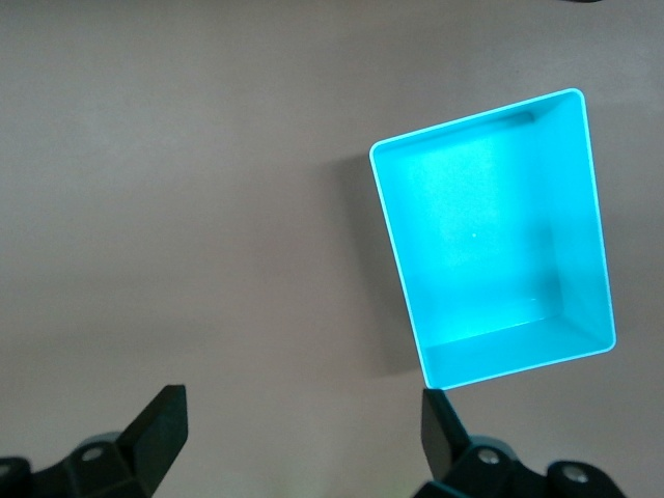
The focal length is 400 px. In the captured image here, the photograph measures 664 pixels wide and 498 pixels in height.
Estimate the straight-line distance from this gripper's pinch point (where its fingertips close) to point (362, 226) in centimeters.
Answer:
41.9

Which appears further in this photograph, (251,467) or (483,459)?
(251,467)

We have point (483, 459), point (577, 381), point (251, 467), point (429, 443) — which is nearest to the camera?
point (483, 459)

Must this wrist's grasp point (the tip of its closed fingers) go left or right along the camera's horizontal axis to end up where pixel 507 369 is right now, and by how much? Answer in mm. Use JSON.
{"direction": "right", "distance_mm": 228}

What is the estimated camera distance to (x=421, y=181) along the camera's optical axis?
55.3 cm

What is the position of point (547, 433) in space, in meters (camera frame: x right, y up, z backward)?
(0.338, -0.290, -0.632)

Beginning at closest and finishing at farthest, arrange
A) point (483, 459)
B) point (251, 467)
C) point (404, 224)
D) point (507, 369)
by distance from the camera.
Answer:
point (483, 459)
point (507, 369)
point (404, 224)
point (251, 467)

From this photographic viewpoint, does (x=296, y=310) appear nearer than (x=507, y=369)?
No

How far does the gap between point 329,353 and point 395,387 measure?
11.7 cm

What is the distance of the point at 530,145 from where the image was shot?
1.771 ft

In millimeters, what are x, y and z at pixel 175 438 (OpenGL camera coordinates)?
(-56, -66, -141)

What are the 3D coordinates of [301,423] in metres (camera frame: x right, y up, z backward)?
(-0.053, -0.276, -0.638)

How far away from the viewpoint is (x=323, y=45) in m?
0.520

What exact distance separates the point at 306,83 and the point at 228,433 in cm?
54.5

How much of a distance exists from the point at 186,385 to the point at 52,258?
0.274m

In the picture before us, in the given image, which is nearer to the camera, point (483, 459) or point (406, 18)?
point (483, 459)

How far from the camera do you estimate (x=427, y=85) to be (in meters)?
0.528

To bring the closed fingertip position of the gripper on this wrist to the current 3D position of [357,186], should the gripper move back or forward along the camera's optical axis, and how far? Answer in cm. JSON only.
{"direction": "forward", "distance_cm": 39.4}

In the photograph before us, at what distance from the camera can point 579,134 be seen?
17.71 inches

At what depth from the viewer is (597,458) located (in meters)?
0.639

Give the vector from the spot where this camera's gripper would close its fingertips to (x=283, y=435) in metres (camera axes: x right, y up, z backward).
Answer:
(-0.071, -0.237, -0.479)

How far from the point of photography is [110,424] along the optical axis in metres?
0.645

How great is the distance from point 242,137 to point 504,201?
14.67 inches

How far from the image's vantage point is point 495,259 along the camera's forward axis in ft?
1.881

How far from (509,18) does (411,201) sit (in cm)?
26.3

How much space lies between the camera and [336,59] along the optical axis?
0.523m

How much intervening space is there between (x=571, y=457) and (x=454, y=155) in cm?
52.0
